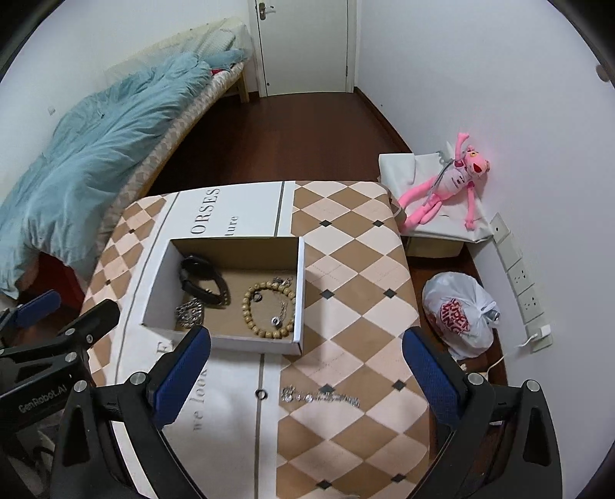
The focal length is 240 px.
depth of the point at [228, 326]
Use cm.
27.8cm

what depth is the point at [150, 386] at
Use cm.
5.9cm

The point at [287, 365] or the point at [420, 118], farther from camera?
the point at [420, 118]

